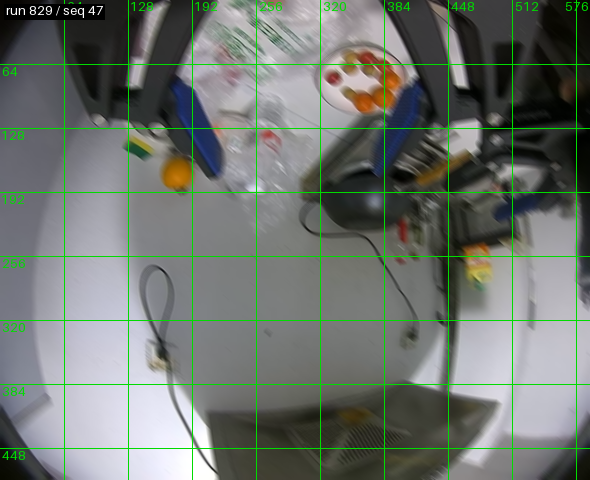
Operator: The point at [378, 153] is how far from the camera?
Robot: ~0.110 meters
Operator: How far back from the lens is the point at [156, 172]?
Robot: ~0.615 meters
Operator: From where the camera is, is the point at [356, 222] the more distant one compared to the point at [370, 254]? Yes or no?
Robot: No
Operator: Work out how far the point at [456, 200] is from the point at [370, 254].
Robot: ~0.416 meters
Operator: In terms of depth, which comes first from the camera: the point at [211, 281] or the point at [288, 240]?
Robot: The point at [211, 281]
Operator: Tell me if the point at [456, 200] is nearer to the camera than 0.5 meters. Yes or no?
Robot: No
